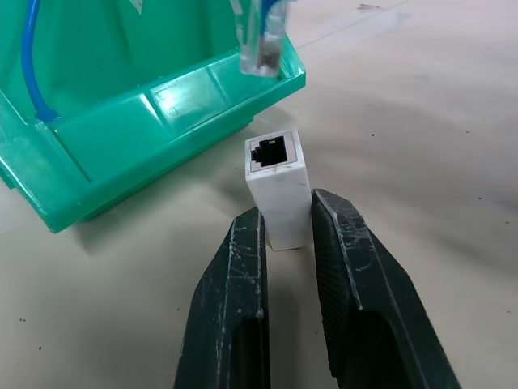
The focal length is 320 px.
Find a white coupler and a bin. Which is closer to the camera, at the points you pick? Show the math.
White coupler: pixel (277, 185), depth ≈ 9.0 cm
Bin: pixel (163, 121), depth ≈ 11.6 cm
Comparison: 9.0 < 11.6
Closer: white coupler
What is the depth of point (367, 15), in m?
0.33
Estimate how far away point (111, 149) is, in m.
0.10
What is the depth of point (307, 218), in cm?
9.8
